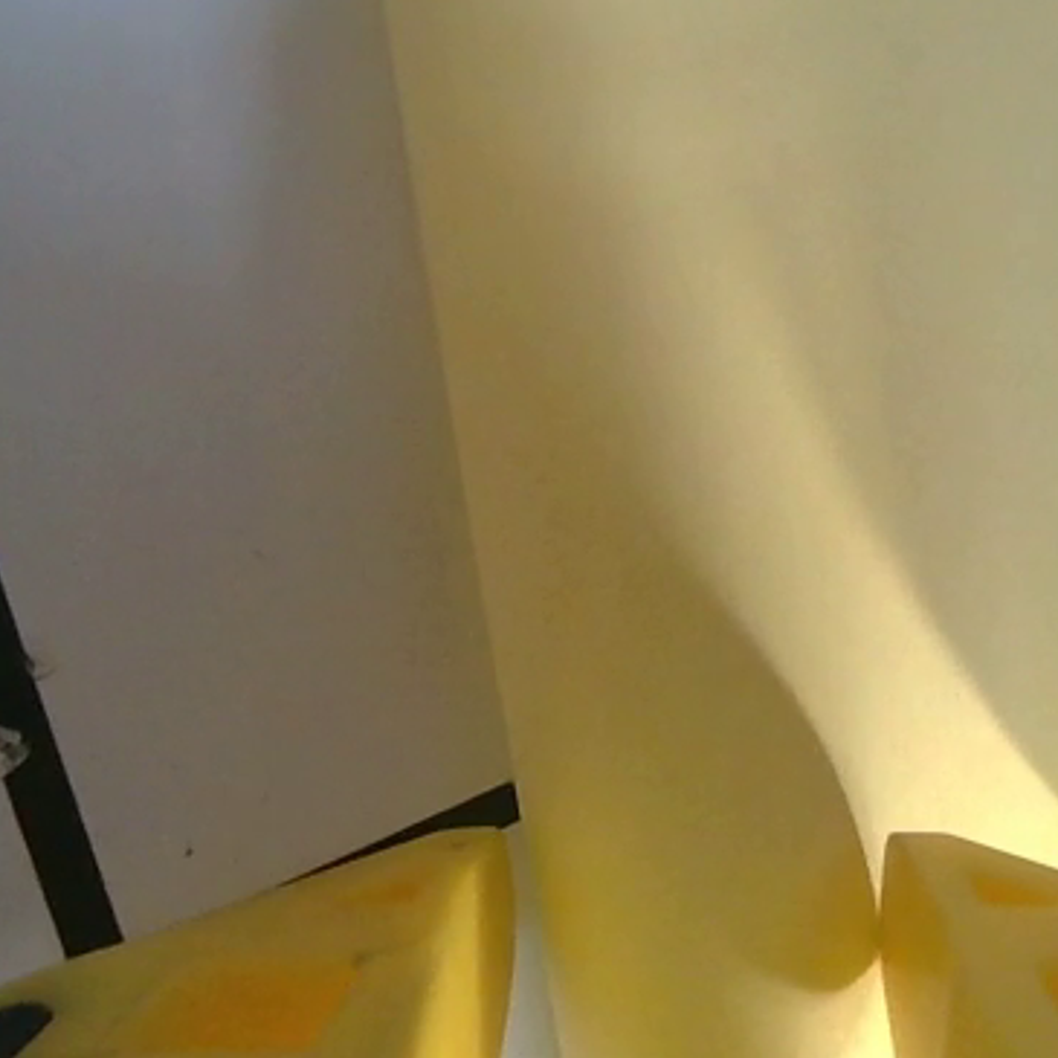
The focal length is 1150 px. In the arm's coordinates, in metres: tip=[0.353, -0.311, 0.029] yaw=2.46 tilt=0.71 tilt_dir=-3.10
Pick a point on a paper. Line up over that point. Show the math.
Paper: pixel (769, 491)
Going straight down, the gripper lands at: (619, 842)
Gap right in the picture ≈ 0.015 m
Gap up in the picture ≈ 0.031 m
Picture right, in the arm's axes = (cos(yaw), sin(yaw)) = (cos(2.46), sin(2.46)) = (-0.777, 0.630)
Picture up, in the arm's axes = (-sin(yaw), cos(yaw)) = (-0.630, -0.777)
Move = gap right * picture right + gap up * picture up = 0.015 * (-0.777, 0.630) + 0.031 * (-0.630, -0.777) = (-0.031, -0.015) m
Goal = tip + move = (0.353, -0.311) + (-0.031, -0.015) = (0.322, -0.326) m
Length of the move = sqrt((-0.031)^2 + (-0.015)^2) = 0.034 m
Lined up already (within 0.02 m)? 0.034 >= 0.02, so no
